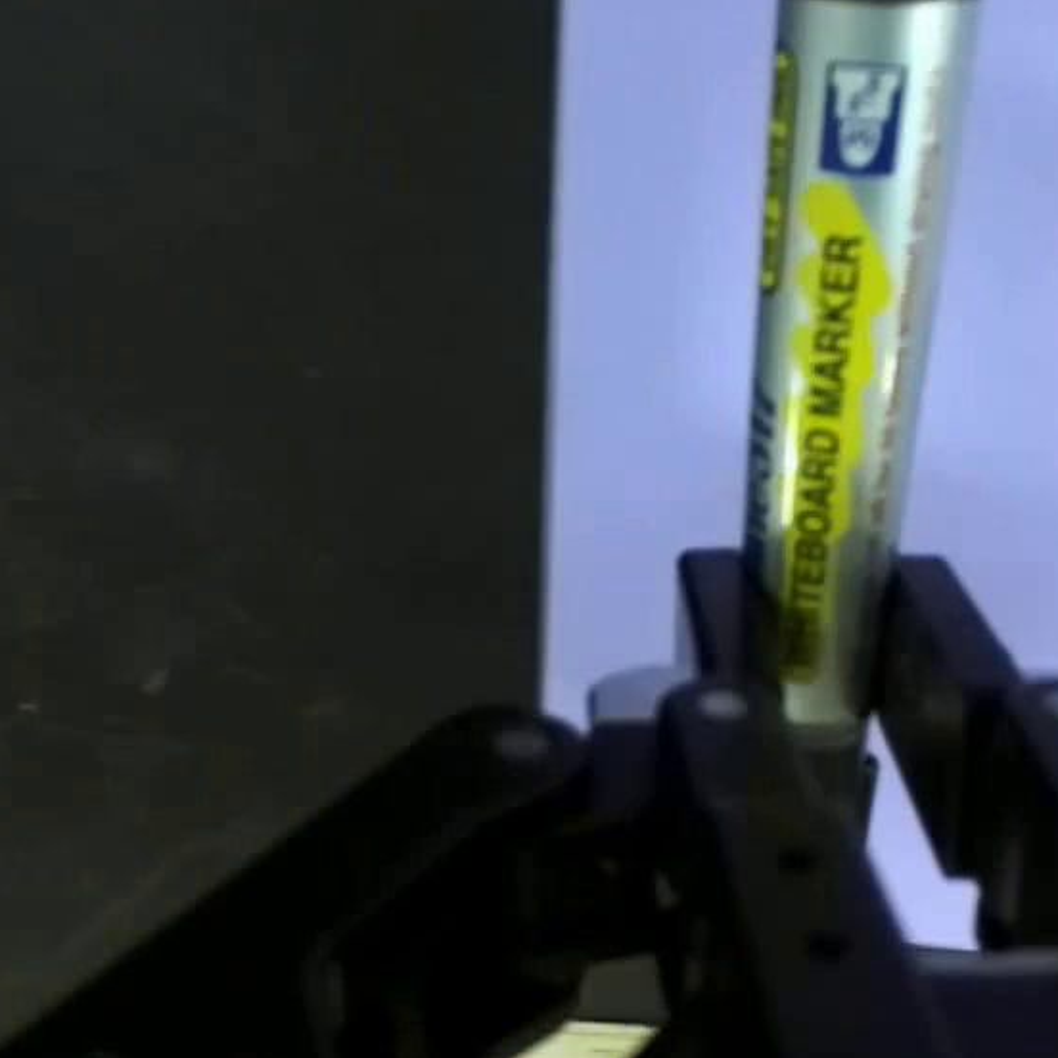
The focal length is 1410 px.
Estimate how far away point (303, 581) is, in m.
0.260
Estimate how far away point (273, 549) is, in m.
0.257
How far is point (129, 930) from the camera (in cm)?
32.5
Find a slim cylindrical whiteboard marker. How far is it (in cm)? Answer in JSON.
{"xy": [851, 313], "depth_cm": 13.8}
